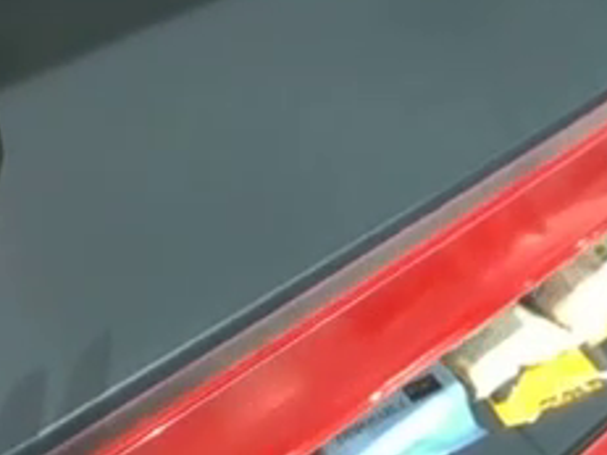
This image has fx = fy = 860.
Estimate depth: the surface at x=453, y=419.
Approximately 67.2cm.
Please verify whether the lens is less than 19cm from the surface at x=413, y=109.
No.
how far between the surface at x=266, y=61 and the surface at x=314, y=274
Approximately 10.6cm.
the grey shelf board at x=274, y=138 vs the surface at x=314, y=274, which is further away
The grey shelf board at x=274, y=138.
